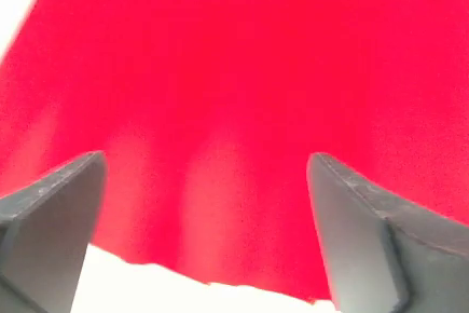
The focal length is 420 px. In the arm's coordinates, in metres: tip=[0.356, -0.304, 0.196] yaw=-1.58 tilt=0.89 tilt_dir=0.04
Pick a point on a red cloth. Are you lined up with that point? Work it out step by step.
Red cloth: at (362, 11)
Going straight down, the gripper lands at: (225, 127)
Offset right in the picture ~ 0.103 m
Offset up in the picture ~ 0.087 m
Picture right, in the arm's axes = (cos(yaw), sin(yaw)) = (cos(-1.58), sin(-1.58)) = (-0.009, -1.000)
Picture up, in the arm's axes = (-sin(yaw), cos(yaw)) = (1.000, -0.009)
Move = offset right * picture right + offset up * picture up = 0.103 * (-0.009, -1.000) + 0.087 * (1.000, -0.009) = (0.086, -0.104) m
Target = tip + move = (0.356, -0.304) + (0.086, -0.104) = (0.442, -0.408) m
Distance to move = sqrt(0.086**2 + (-0.104)**2) = 0.135 m
Lined up (within 0.02 m)? 0.135 >= 0.02, so no
